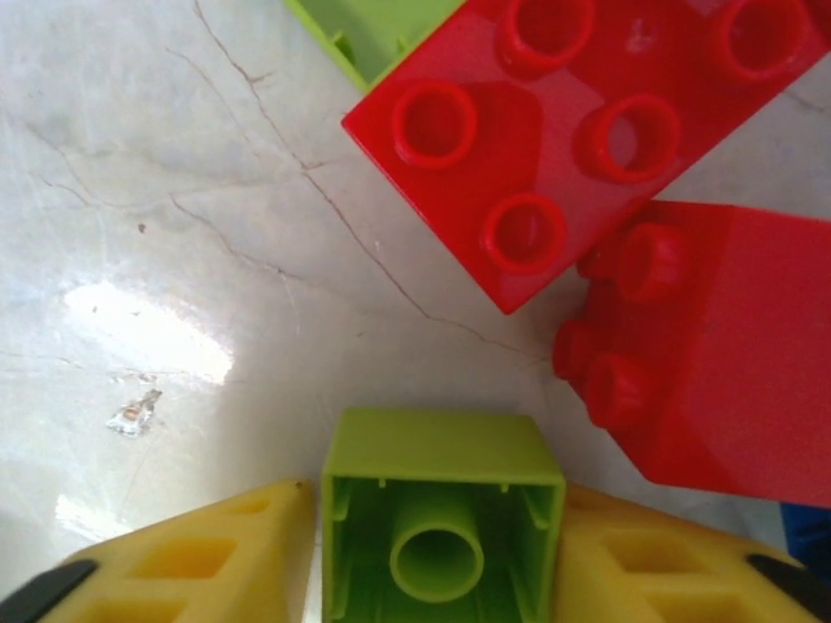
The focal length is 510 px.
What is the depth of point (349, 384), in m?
0.088
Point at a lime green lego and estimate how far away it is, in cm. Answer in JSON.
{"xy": [443, 500], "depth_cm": 7.8}
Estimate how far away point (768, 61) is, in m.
0.057
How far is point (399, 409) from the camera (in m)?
0.088
